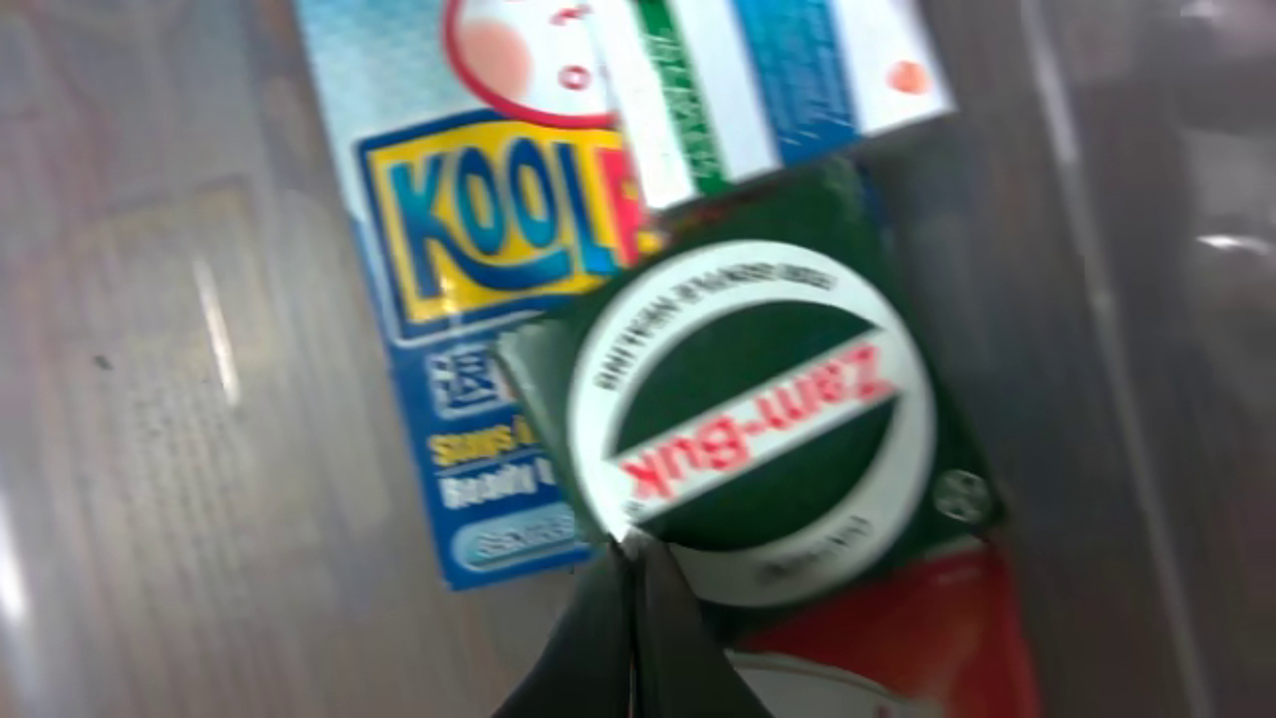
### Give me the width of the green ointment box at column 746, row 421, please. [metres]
0.059 m

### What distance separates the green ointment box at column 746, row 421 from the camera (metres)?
0.099 m

